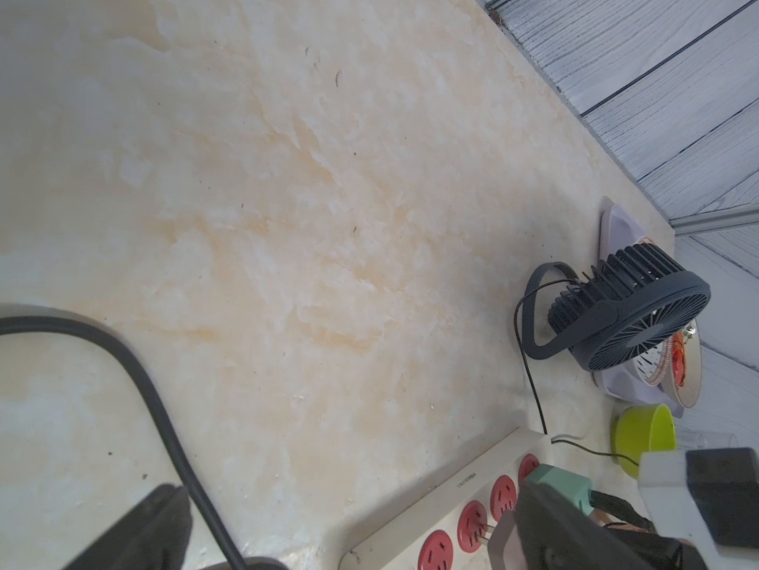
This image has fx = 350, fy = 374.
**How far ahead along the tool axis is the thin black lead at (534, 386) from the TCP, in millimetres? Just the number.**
234

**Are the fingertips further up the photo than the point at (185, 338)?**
no

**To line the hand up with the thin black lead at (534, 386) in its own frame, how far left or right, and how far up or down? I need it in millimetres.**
210 to the right and 172 down

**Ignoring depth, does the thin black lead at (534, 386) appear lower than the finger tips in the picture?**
no

